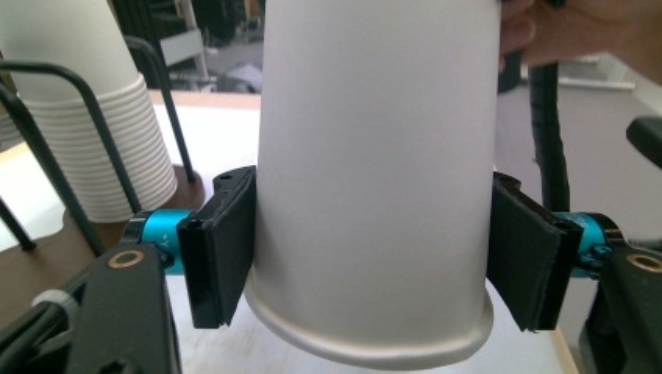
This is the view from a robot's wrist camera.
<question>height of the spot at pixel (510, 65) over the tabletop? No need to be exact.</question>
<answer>13 cm</answer>
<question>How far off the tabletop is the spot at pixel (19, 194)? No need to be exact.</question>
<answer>0 cm</answer>
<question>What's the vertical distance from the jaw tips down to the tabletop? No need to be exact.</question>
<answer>11 cm</answer>
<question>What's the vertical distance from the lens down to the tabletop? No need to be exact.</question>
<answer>18 cm</answer>
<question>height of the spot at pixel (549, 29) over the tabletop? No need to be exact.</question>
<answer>15 cm</answer>
